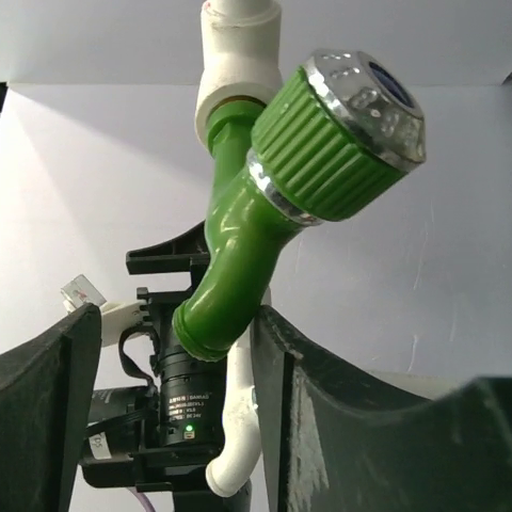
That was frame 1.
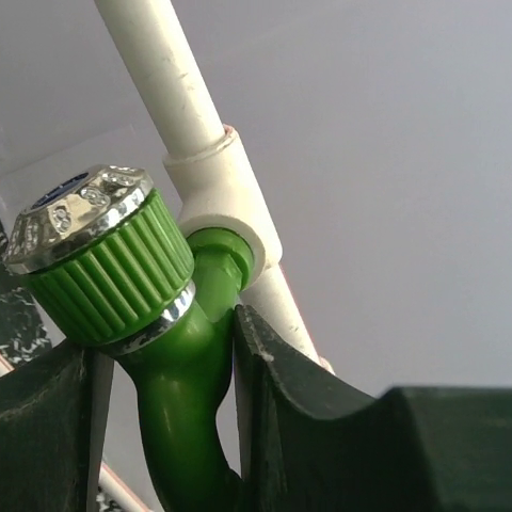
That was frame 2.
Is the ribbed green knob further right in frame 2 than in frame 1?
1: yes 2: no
2: no
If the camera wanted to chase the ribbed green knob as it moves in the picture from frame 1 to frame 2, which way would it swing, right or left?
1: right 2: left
2: left
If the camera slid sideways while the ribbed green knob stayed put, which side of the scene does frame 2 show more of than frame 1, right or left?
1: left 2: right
2: right
